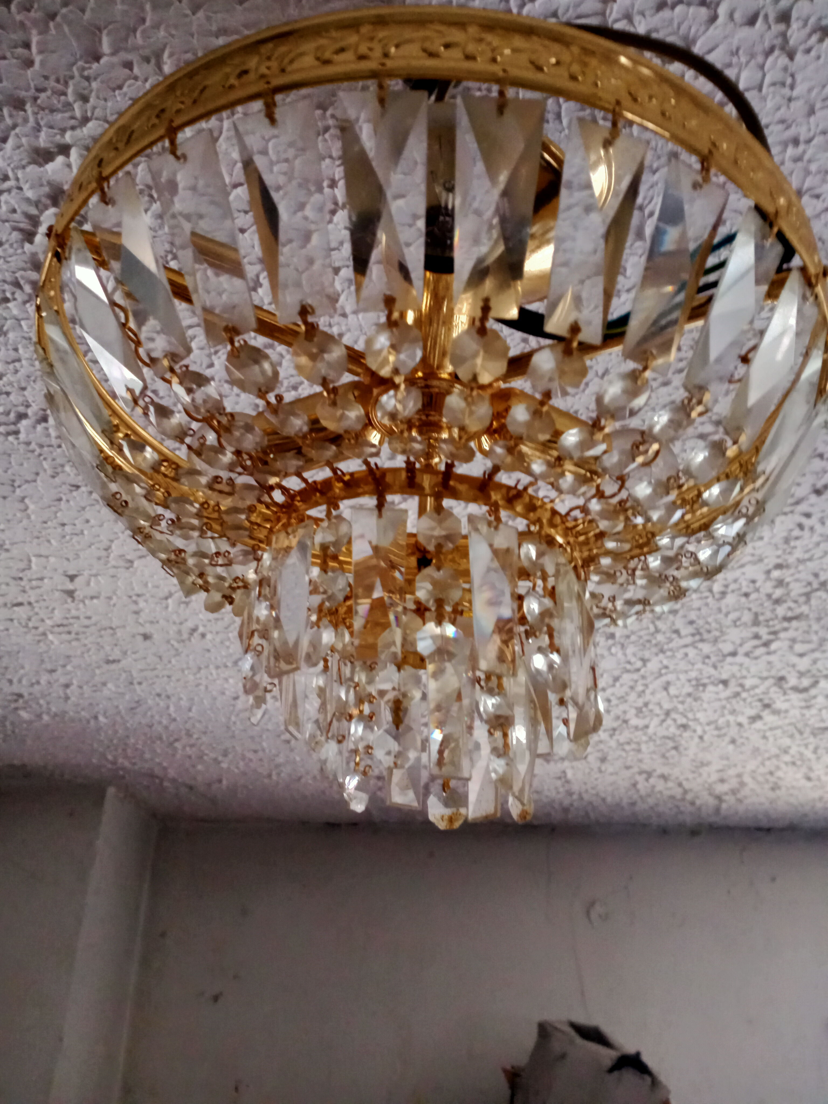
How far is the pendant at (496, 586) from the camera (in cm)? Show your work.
Opposite edges: (487, 518), (494, 674)
Real size ≈ 4.8 cm
Size in the image = sqrt((494 - 487)^2 + (674 - 518)^2) = 156 px
Focal length ≈ 890 px
Depth = focal length * real size / size in the image = 890 * 4.8 / 156 = 27.4 cm
